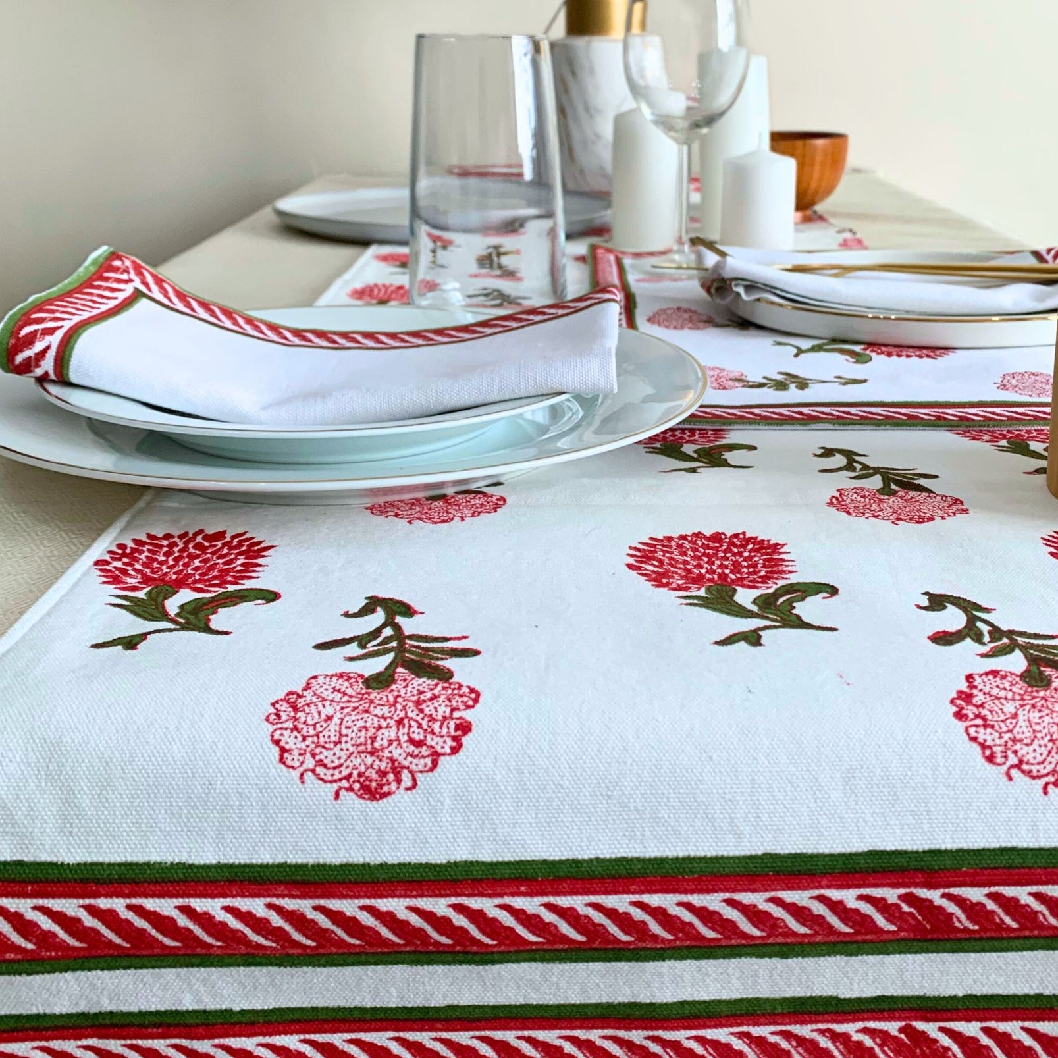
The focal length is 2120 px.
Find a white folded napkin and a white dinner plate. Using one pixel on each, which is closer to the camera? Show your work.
White folded napkin: pixel (895, 288), depth: about 113.8 cm
White dinner plate: pixel (303, 438), depth: about 82.2 cm
Depths: 82.2 < 113.8
Answer: white dinner plate
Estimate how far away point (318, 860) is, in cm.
69.0
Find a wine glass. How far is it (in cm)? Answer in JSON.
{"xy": [685, 66], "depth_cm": 123.7}
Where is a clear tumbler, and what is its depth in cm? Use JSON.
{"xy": [486, 173], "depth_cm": 107.9}
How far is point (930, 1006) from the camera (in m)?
0.692
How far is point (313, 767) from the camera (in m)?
0.696
